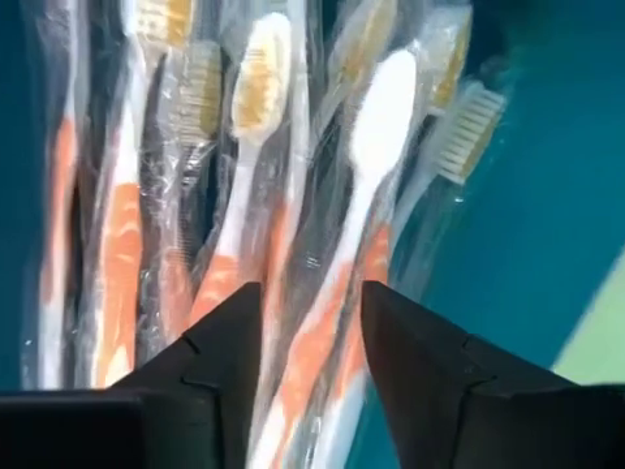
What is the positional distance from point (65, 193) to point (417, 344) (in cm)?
10.6

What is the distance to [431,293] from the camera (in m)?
0.14

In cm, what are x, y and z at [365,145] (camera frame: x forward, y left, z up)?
(11.0, -1.3, 2.3)

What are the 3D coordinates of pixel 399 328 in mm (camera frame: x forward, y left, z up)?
(81, -16, -18)

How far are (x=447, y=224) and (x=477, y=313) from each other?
1.16 inches

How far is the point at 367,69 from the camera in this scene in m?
0.11

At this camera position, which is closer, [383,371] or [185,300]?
[383,371]

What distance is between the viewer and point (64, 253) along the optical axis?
0.12 metres

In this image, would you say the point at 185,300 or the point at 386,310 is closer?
the point at 386,310

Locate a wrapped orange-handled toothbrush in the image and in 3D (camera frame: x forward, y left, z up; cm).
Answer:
[350,235], at (11.9, -1.0, 0.0)

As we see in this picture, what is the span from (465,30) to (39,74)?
12.4 cm

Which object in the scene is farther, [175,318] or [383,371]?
[175,318]

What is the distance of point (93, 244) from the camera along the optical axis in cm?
11.7

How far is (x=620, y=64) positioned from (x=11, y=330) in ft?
0.66

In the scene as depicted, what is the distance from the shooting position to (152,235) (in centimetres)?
11.3

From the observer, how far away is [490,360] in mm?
67

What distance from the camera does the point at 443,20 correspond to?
112 millimetres

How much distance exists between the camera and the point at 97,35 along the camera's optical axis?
4.32 inches
